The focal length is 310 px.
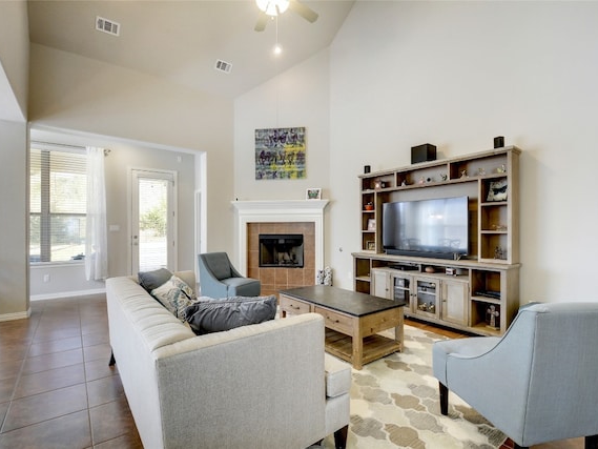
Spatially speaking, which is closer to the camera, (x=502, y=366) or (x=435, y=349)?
(x=502, y=366)

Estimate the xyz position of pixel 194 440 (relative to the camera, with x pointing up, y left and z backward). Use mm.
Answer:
(-830, 398, -1189)

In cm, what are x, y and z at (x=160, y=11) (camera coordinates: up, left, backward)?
(283, 183, -411)

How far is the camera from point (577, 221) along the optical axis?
2.98 m

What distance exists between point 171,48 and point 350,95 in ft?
9.62

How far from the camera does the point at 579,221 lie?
296cm

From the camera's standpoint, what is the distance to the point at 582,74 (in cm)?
294

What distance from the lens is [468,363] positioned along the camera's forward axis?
1.71m

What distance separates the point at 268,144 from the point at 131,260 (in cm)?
359

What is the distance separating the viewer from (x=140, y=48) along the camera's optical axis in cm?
459

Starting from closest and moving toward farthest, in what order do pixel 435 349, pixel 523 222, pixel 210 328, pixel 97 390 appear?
1. pixel 210 328
2. pixel 435 349
3. pixel 97 390
4. pixel 523 222

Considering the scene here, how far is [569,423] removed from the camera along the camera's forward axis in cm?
145

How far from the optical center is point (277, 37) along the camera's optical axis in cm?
499

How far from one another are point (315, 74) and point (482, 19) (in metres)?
2.81

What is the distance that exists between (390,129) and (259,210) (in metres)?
2.67

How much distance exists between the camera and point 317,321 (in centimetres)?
153

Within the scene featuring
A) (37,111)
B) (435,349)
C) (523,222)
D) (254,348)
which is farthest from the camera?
(37,111)

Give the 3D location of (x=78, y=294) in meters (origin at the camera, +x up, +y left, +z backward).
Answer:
(-1.29, 4.02, -5.72)

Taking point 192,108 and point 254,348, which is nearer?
point 254,348

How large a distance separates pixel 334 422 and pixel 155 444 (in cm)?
87

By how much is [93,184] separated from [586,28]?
23.8 feet

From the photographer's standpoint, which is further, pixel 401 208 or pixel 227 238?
pixel 227 238

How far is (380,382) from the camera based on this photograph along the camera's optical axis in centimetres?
241
